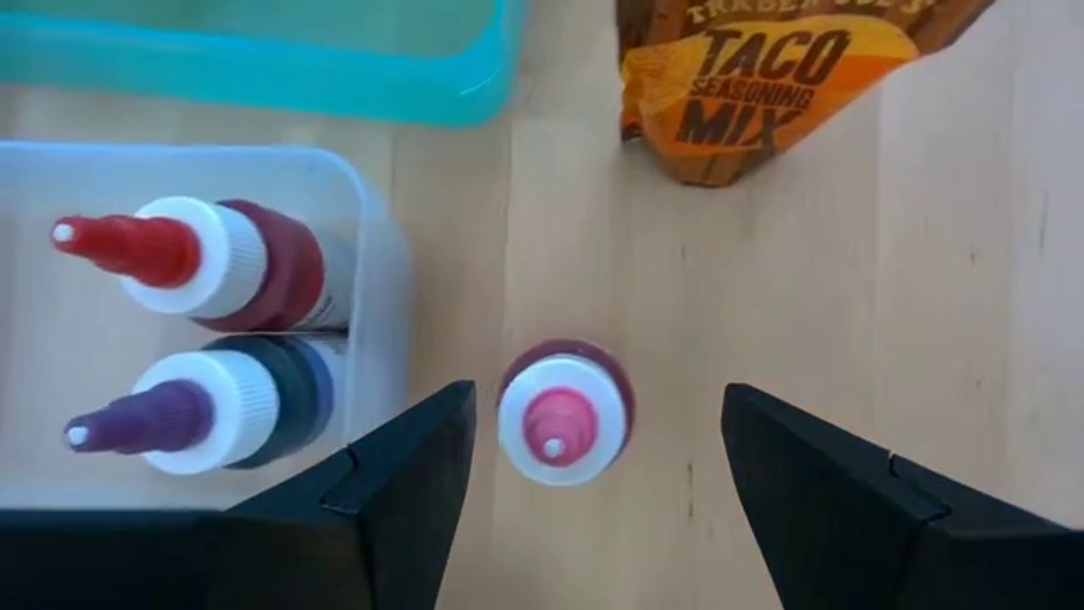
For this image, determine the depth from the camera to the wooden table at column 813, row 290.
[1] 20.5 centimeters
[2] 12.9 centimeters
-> [1] 20.5 centimeters
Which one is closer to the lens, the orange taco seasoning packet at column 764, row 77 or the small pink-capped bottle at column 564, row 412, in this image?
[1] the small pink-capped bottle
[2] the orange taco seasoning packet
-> [1] the small pink-capped bottle
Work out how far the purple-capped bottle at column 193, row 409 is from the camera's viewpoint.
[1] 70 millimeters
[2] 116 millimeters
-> [2] 116 millimeters
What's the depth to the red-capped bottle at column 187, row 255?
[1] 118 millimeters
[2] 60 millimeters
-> [1] 118 millimeters
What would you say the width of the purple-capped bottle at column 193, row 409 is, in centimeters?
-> 1.2 centimeters
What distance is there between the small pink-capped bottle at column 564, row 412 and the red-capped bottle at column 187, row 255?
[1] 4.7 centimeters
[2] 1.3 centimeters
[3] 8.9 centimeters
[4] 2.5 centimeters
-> [3] 8.9 centimeters
